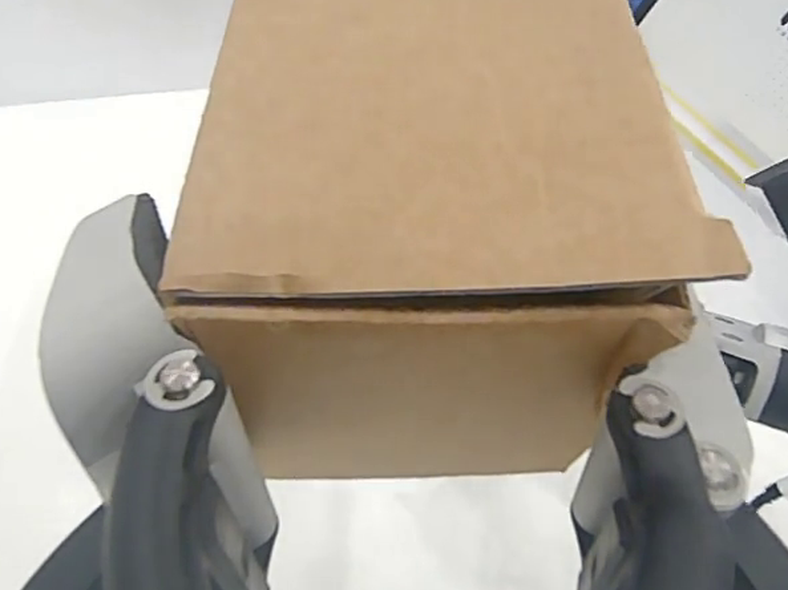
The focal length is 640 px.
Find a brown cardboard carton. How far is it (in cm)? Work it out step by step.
Location: (437, 219)
Endpoints: (174, 221), (712, 219)
Apparent span = √((712 - 174)² + (221 - 219)²) = 538 px
True span ≈ 8.2 cm
Distance = focal length · true span / apparent span = 640 · 8.2 / 538 = 9.8 cm
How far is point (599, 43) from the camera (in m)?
0.122
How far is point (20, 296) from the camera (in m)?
0.315
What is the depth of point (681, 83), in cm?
289.7
